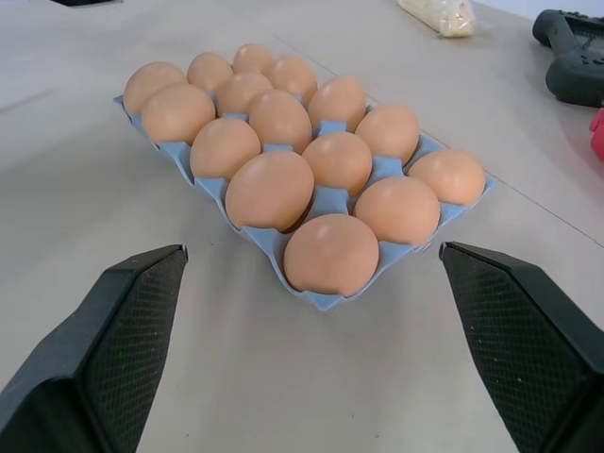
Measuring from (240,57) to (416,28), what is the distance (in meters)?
0.29

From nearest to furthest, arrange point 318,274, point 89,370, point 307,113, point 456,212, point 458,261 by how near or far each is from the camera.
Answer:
point 89,370
point 458,261
point 318,274
point 456,212
point 307,113

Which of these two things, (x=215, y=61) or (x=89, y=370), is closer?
(x=89, y=370)

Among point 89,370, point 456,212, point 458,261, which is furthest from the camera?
point 456,212

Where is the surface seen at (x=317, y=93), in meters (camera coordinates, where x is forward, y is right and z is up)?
(0.273, 0.015, 0.096)

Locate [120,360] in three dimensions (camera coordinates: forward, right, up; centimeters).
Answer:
(6.4, -3.0, -2.3)

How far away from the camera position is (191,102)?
244mm

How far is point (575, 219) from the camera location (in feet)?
0.81

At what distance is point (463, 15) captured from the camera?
1.552 ft

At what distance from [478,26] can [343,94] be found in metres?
0.36

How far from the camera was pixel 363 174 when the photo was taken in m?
0.21

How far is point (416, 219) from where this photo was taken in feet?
0.60

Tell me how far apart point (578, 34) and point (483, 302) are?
48.8 cm

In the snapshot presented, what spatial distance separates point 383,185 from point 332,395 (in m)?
0.10

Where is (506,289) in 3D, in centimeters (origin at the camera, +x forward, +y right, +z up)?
(7.3, 4.1, -1.2)

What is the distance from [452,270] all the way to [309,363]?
9.5 cm

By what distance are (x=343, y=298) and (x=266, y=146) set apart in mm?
113

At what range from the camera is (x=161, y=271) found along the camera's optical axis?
85 millimetres

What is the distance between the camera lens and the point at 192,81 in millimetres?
296

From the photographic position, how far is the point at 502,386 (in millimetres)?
74

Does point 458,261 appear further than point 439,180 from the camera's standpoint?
No

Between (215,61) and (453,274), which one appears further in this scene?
(215,61)

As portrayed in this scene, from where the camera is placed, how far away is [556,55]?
0.39 m
